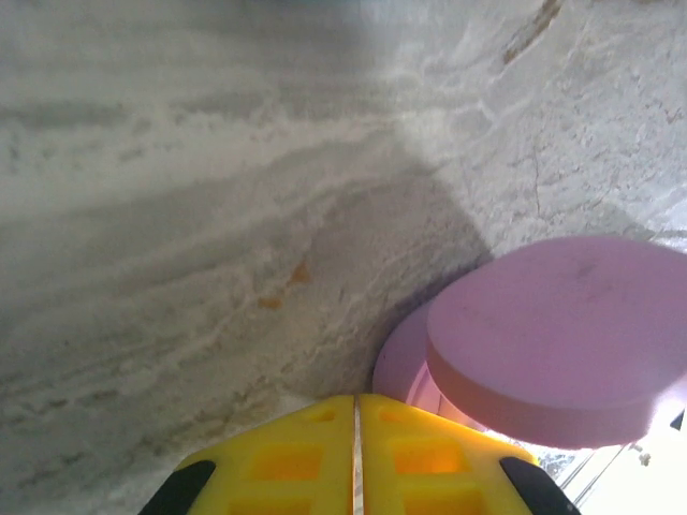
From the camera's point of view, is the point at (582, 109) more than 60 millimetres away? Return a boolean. True
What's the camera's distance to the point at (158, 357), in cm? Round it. From the lens, the point at (158, 357) is about 7 centimetres away.
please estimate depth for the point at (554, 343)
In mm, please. In camera coordinates, the point at (554, 343) has a depth of 71 millimetres.
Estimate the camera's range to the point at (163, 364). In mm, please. From where the picture was taken, the point at (163, 364) is about 71 millimetres away.
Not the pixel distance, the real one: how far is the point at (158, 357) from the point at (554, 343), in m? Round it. Measured point to point, the point at (158, 357) and the point at (554, 343) are 0.07 metres apart.
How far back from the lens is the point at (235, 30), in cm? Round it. The depth of the point at (235, 30) is 6 centimetres.
